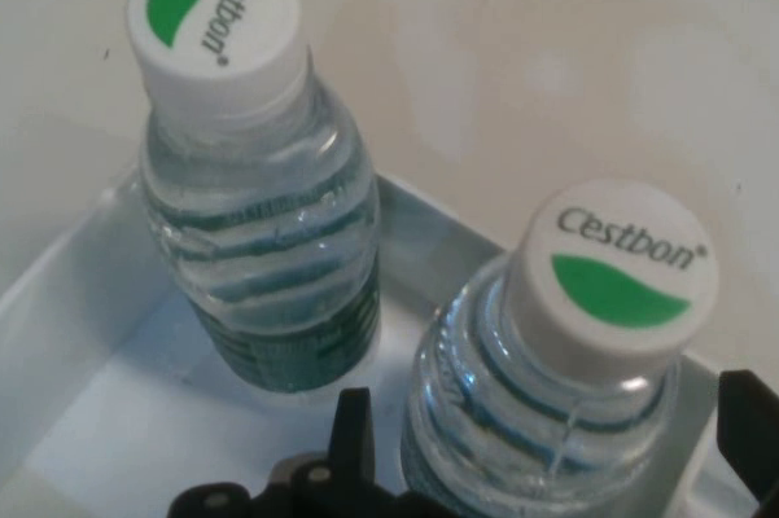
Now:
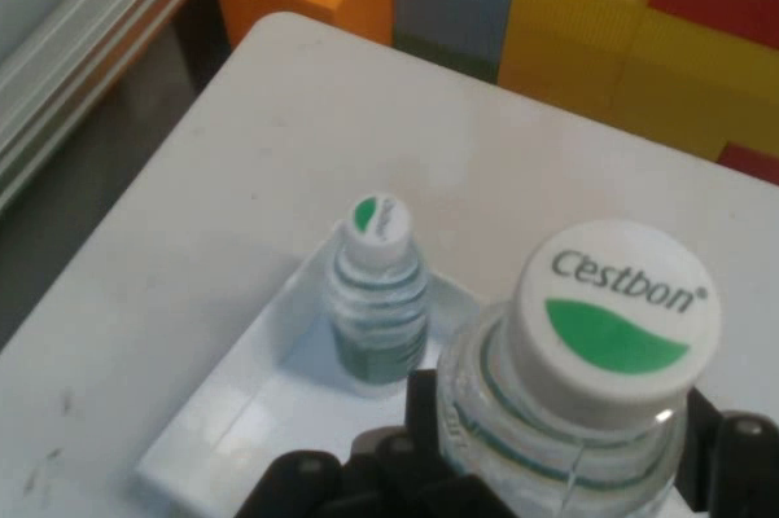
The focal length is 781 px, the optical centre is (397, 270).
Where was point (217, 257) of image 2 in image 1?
[35, 157]
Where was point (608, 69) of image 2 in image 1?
out of view
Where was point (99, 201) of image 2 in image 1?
out of view
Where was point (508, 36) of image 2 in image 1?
out of view
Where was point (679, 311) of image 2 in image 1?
moved
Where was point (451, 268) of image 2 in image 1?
[433, 184]
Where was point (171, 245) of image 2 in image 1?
out of view
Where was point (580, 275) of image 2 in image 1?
moved
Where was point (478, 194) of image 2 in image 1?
[481, 65]
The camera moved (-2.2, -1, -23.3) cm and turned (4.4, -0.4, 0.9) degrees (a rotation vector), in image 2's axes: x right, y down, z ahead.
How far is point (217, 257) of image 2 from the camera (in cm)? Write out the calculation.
Same point in image 1: (35, 157)
Lens distortion: small
Corrected for the turn = (35, 157) rotated by (-4.4, 0.4, -0.9) degrees = (43, 224)
Parallax in x = 43 - 217 = -174 px
Pixels from centre = 43 - 397 = -354 px
Depth = (focal length * move right - pixels from centre * move ahead) / parallax = (781 * (-2.2) - (-354) * (-23.3)) / (-174) = (-1718.2 - 8248.2) / (-174) = -9966.4 / (-174) = 57.3 cm
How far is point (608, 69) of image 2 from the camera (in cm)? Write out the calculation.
Same point in image 1: out of view, so can't triangulate
Estimated depth ~ 92.2 cm
